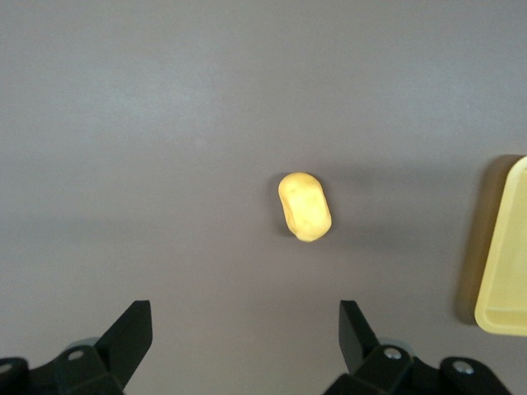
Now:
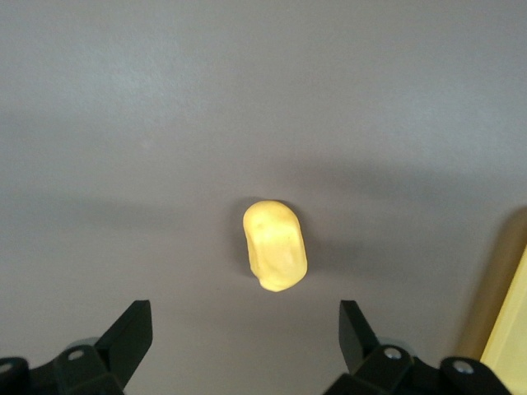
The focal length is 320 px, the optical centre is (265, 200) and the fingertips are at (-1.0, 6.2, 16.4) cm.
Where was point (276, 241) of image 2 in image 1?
[306, 201]
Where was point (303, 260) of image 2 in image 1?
[327, 214]
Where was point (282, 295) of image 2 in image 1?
[313, 248]
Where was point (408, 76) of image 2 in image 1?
[393, 65]
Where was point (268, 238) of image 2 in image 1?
[299, 199]
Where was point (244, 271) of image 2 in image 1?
[281, 232]
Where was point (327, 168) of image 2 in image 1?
[338, 144]
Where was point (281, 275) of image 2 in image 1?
[312, 226]
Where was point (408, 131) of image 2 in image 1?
[398, 108]
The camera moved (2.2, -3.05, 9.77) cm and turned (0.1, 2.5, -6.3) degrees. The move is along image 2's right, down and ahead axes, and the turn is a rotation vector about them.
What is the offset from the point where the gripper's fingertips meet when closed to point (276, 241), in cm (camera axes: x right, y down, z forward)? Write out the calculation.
Same point in image 1: (306, 201)
Lens distortion: small
With the camera's turn undone = (306, 201) rotated by (-0.1, -2.5, 6.3) degrees = (292, 205)
Shift in y = 205 - 241 = -36 px
Pixels from centre = 205 - 200 = 5 px
Depth = (focal length * move down - pixels from centre * move ahead) / shift = (320 * (-3.05) - 5 * 9.77) / (-36) = (-976 - 48.85) / (-36) = -1024.85 / (-36) = 28.5 cm
Right of the camera = (x - centre x) * depth / focal length = (276 - 265) * 28.5 / 320 = 1.0 cm
Down from the camera = (y - centre y) * depth / focal length = (241 - 200) * 28.5 / 320 = 3.7 cm
From the fingertips = (right, down, depth) - fingertips = (1.0, 3.7, 28.5) - (-1.0, 6.2, 16.4) = (2.0, -2.5, 12.1) cm
Between the fingers? no
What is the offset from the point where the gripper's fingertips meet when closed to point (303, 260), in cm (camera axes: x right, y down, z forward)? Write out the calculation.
Same point in image 1: (327, 214)
Lens distortion: small
With the camera's turn undone = (327, 214) rotated by (-0.1, -2.5, 6.3) degrees = (311, 220)
Shift in y = 220 - 260 = -40 px
Pixels from centre = 220 - 200 = 20 px
Depth = (focal length * move down - pixels from centre * move ahead) / shift = (320 * (-3.05) - 20 * 9.77) / (-40) = (-976 - 195.4) / (-40) = -1171.4 / (-40) = 29.3 cm
Right of the camera = (x - centre x) * depth / focal length = (303 - 265) * 29.3 / 320 = 3.5 cm
Down from the camera = (y - centre y) * depth / focal length = (260 - 200) * 29.3 / 320 = 5.5 cm
From the fingertips = (right, down, depth) - fingertips = (3.5, 5.5, 29.3) - (-1.0, 6.2, 16.4) = (4.5, -0.7, 12.9) cm
Between the fingers? no
